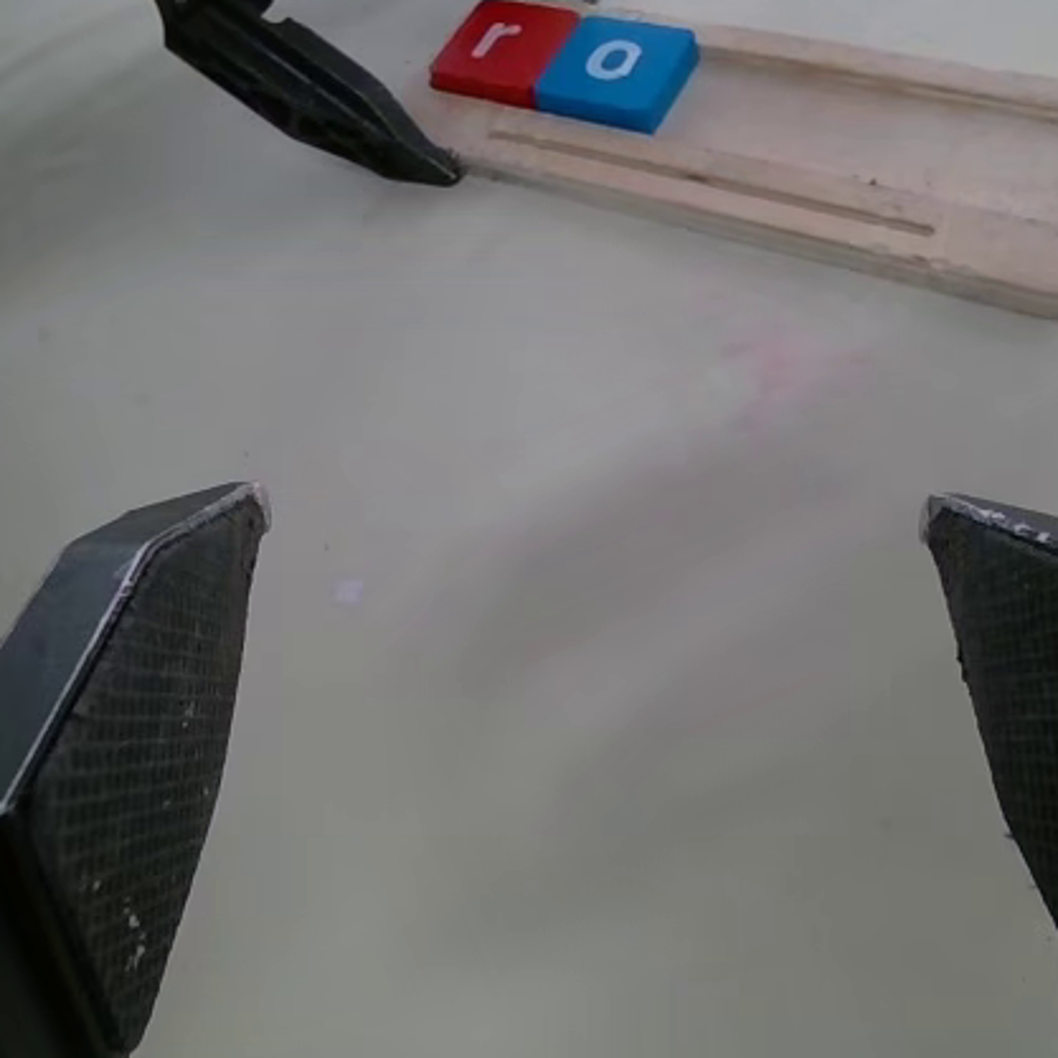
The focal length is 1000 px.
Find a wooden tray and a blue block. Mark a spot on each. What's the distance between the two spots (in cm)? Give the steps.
Wooden tray: at (957, 178), depth ≈ 20.0 cm
Blue block: at (617, 74), depth ≈ 23.2 cm
Difference in the image plane ≈ 7.3 cm
Depth difference = 23.2 - 20.0 = 3.2 cm
Distance = √(difference in the image plane² + depth difference²) = √(7.3² + 3.2²) = 8.0 cm
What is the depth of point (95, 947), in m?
0.062
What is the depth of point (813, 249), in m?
0.196
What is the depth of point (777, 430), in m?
0.177
